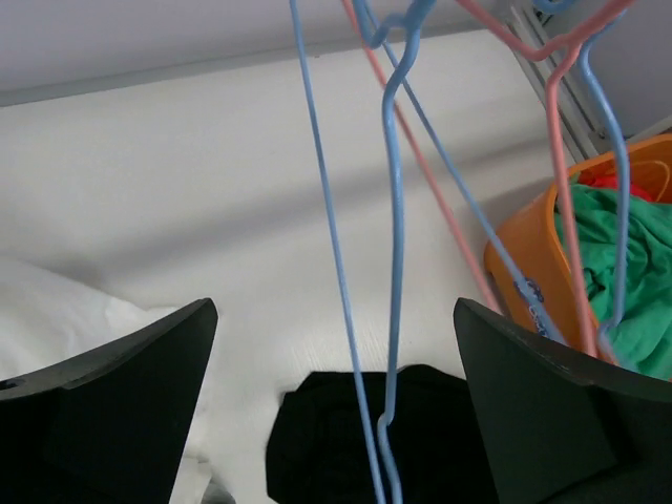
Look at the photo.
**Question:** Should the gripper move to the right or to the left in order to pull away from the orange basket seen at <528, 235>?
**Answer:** left

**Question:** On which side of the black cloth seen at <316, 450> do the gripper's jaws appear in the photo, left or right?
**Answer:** right

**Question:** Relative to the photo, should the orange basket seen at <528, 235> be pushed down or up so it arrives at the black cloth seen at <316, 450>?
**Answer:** down

